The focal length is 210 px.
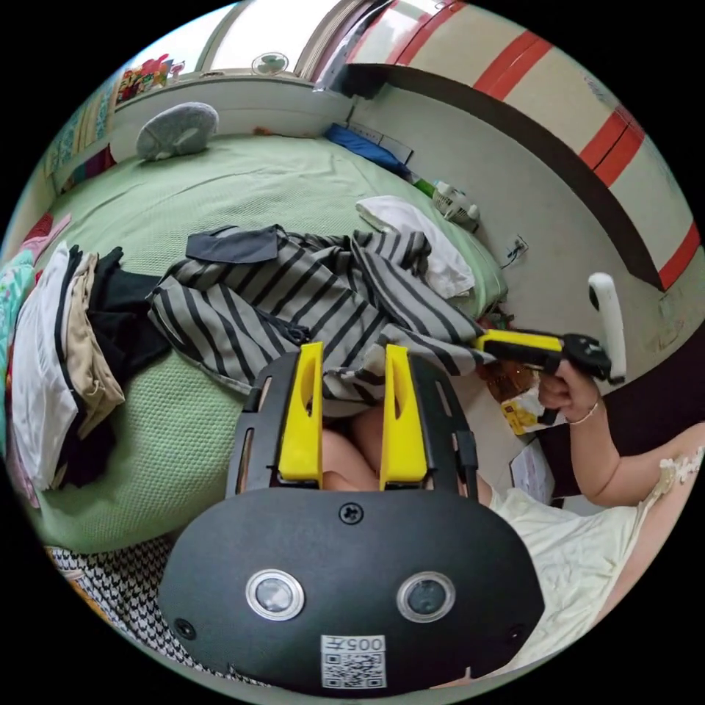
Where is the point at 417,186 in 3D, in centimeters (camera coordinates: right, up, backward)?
(40.7, 110.9, -102.5)

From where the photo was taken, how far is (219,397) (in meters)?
0.244

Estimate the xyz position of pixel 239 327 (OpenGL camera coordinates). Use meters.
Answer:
(-0.160, 0.041, -0.258)

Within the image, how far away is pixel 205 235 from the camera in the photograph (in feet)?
0.903

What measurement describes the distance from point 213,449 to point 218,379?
0.097 m

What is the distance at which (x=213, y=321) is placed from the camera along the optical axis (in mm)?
237

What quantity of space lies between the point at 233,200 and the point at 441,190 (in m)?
0.913

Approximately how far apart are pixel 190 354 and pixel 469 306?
71.2cm

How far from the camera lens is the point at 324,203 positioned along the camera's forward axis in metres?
0.490

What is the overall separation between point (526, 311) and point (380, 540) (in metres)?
1.396

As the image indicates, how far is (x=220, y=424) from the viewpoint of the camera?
23.3 cm

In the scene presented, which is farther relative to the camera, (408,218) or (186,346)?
(408,218)

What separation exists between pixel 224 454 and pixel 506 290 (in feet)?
4.062

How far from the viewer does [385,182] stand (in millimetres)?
786

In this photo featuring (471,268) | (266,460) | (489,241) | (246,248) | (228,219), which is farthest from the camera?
(489,241)

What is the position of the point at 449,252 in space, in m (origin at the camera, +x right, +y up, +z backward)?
(0.301, 0.332, -0.563)

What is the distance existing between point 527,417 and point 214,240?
67.44 inches

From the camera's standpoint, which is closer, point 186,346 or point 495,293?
point 186,346

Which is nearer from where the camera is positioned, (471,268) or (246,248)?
(246,248)

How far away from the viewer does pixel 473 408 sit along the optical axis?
1.102m

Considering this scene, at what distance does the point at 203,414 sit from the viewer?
228mm

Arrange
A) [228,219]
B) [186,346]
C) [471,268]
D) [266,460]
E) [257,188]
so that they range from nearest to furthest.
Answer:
1. [266,460]
2. [186,346]
3. [228,219]
4. [257,188]
5. [471,268]

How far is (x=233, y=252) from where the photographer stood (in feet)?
0.893
